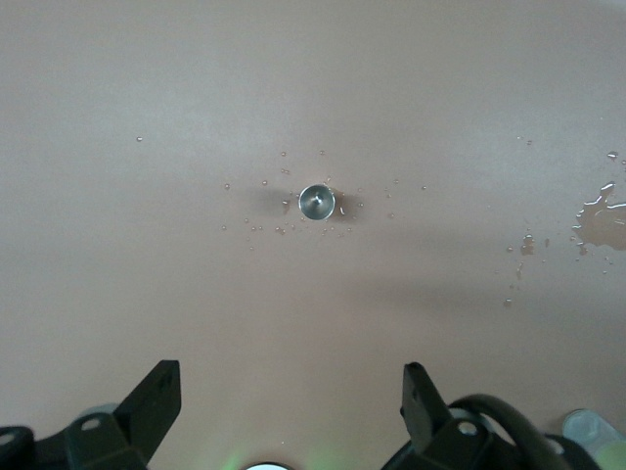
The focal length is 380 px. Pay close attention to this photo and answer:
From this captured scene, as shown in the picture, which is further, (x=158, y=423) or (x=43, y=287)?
(x=43, y=287)

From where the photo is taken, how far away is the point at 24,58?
1.948 feet

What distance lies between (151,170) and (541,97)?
632 mm

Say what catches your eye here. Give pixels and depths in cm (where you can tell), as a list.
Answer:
- wet puddle (602, 220): 61.6 cm
- small shiny metal jigger (315, 202)
- tall pale-green bottle (591, 431): 63.7 cm

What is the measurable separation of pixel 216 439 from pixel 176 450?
0.083 meters

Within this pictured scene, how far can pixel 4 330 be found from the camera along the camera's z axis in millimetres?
676

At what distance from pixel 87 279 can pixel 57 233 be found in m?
0.092

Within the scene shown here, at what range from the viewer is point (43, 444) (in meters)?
0.106

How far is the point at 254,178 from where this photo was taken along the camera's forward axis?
2.025ft

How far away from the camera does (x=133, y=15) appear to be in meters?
0.579

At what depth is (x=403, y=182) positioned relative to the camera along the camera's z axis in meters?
0.613

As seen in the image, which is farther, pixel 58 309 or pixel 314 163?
pixel 58 309

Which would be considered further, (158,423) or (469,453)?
(158,423)

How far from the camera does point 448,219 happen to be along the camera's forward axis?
621 mm

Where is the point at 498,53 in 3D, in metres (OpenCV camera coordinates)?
(0.280, -0.285, 0.576)

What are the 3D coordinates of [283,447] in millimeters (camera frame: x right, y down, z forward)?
(-61, 389, 703)

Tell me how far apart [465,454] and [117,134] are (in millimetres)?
666

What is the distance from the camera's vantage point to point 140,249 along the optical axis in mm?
643
